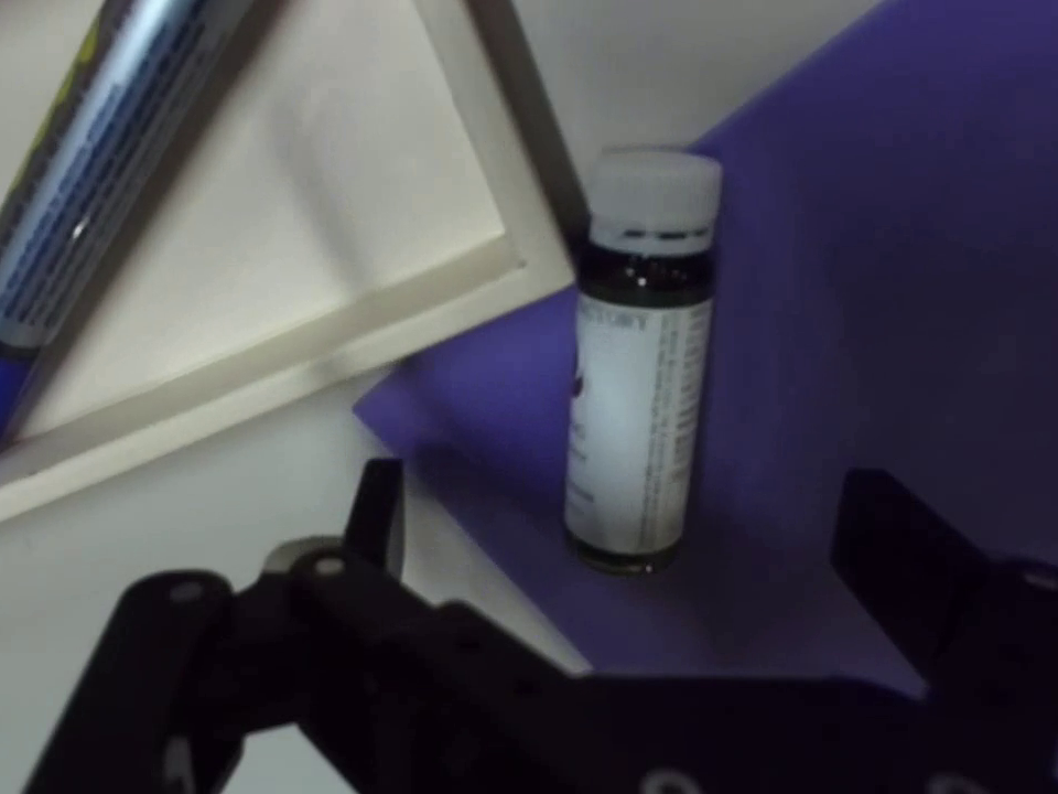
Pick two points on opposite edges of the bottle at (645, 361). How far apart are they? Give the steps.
Real span ~ 2.3 cm
Edges: (576, 357), (705, 366)
Span in pixels = sqrt((705 - 576)**2 + (366 - 357)**2) = 129 px
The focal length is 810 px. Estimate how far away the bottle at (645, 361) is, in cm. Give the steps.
Depth = focal length * real span / span in pixels = 810 * 2.3 / 129 = 14.4 cm
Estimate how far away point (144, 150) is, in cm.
14.3
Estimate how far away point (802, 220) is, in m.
0.152
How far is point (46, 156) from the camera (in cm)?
14.1
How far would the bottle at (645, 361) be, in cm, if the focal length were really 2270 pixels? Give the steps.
Depth = focal length * real span / span in pixels = 2270 * 2.3 / 129 = 40.5 cm
